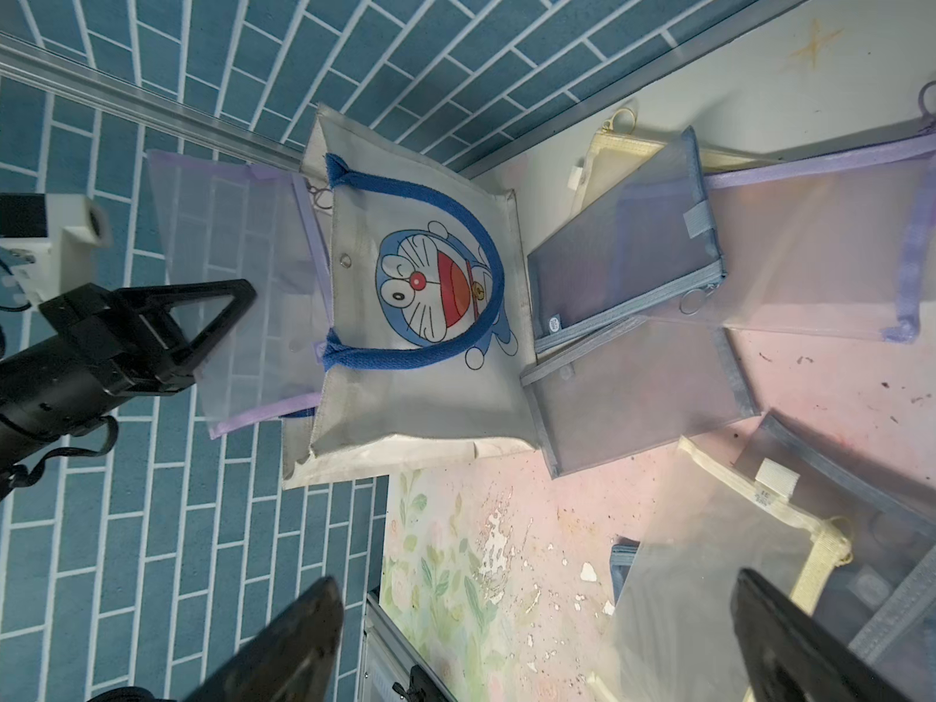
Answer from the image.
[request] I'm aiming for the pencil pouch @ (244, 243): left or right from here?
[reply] left
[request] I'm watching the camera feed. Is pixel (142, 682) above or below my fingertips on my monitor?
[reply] Pixel (142, 682) appears below the fingertips in the image.
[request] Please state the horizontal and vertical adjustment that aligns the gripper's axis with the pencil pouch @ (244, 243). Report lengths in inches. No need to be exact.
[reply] Go 9 inches to the left and 1 inch up.
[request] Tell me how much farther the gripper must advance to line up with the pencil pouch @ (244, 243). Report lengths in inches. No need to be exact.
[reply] 10 inches along the approach axis.
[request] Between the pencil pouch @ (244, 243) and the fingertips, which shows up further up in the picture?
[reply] The pencil pouch @ (244, 243) is further up in the picture.
